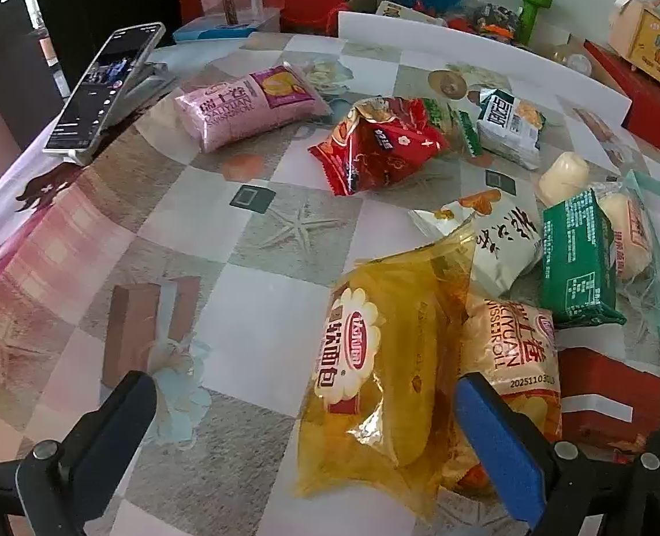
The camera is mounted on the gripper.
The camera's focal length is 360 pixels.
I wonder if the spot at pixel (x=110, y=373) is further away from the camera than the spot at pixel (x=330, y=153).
No

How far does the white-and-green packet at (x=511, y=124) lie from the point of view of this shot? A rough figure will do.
~234 mm

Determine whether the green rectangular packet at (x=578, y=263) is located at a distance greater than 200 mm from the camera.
No

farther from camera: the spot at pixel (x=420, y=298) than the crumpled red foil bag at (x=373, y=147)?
No

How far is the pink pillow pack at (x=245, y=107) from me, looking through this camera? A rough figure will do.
~223 mm

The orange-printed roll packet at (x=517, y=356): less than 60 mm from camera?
No

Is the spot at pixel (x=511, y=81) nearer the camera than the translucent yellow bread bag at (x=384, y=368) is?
No

